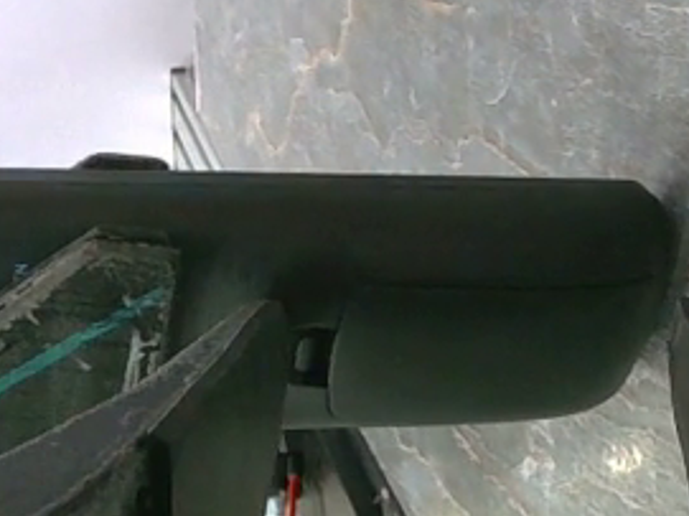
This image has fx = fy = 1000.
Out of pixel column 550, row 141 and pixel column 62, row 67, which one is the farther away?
pixel column 62, row 67
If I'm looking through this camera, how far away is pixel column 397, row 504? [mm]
358mm
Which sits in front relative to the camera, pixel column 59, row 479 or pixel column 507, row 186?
pixel column 59, row 479
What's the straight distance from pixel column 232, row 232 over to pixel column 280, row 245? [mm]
7mm
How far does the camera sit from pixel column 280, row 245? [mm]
150mm
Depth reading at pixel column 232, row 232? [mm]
149mm
